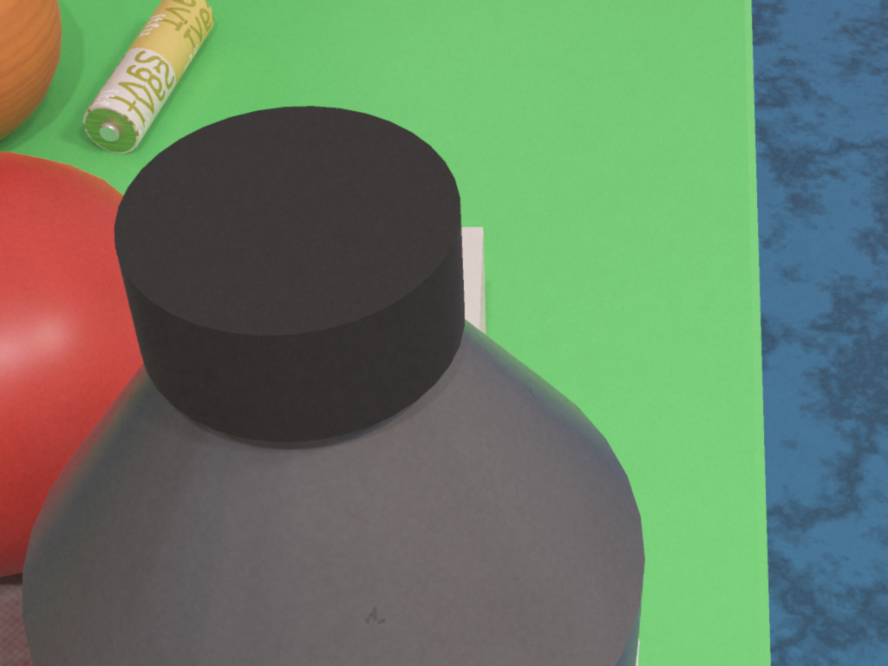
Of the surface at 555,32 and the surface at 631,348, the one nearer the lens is the surface at 631,348.
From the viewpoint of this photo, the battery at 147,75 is 39.7 cm away.
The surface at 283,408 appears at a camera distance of 13.9 cm.
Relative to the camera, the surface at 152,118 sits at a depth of 39.7 cm.
